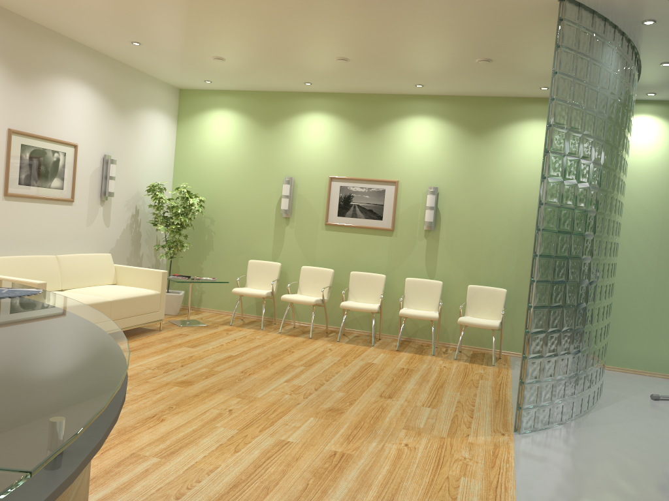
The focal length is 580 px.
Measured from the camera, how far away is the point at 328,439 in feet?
13.3

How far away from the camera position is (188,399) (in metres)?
4.62

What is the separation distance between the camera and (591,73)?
15.2 feet

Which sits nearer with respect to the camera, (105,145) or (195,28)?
(195,28)

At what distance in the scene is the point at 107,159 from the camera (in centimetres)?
740

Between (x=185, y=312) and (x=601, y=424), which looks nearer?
(x=601, y=424)

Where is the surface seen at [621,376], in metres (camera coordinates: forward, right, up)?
(6.91, 3.42, -1.51)

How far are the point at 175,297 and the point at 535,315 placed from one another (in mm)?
5302

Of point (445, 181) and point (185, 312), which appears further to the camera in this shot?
point (185, 312)

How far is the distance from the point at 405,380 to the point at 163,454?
2876 mm

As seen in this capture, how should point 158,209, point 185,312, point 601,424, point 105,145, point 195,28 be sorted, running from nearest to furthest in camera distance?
point 601,424
point 195,28
point 105,145
point 158,209
point 185,312

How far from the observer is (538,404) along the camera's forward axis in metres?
4.60

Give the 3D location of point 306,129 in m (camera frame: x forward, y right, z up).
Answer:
(8.30, -0.40, 1.74)

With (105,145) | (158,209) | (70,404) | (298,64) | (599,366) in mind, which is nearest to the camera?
(70,404)

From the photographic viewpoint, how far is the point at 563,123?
14.7ft

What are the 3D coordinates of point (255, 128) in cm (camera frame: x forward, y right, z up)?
(852, -116, 180)

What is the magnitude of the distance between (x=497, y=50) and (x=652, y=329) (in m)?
3.96

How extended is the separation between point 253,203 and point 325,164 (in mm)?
1237

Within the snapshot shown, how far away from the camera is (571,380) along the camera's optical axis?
16.1 feet

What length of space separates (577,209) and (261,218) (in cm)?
489

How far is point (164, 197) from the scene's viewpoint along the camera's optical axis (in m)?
8.05

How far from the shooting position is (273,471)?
3.45 meters

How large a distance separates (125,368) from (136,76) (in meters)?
7.40
